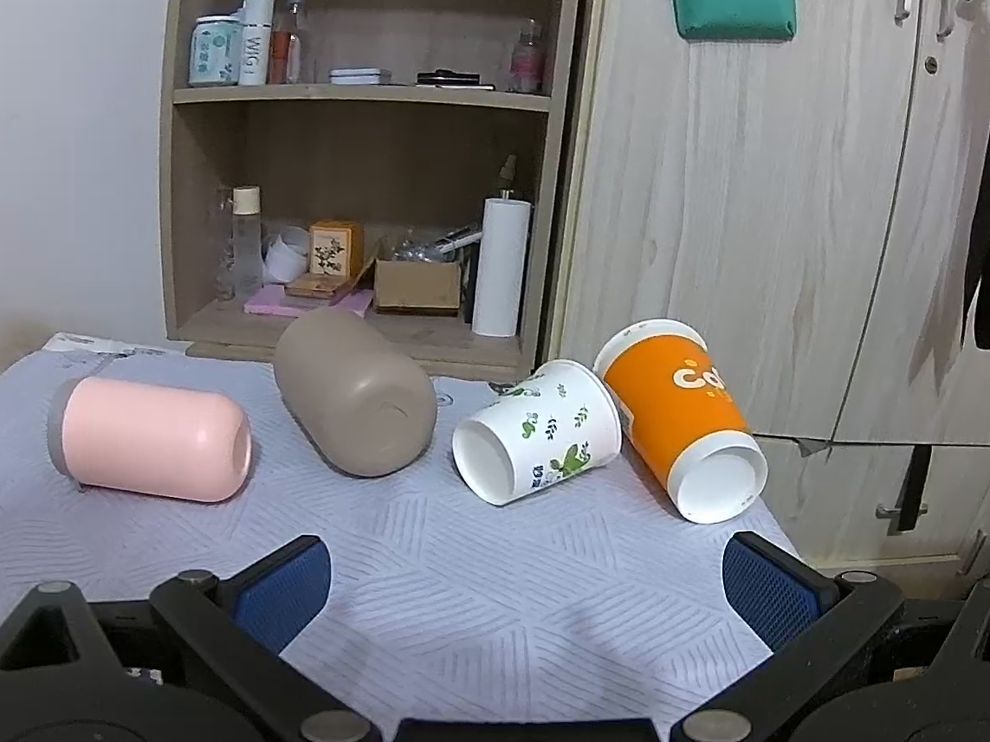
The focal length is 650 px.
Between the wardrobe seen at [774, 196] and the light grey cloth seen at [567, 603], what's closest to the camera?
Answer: The light grey cloth.
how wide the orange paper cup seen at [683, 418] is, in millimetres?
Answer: 69 mm or so.
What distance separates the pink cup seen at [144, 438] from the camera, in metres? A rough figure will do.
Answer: Approximately 0.30 m.
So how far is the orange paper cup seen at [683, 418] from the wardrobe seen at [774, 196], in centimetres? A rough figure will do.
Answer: Roughly 42 cm.
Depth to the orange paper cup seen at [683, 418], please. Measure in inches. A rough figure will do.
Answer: The orange paper cup seen at [683, 418] sits about 15 in away.
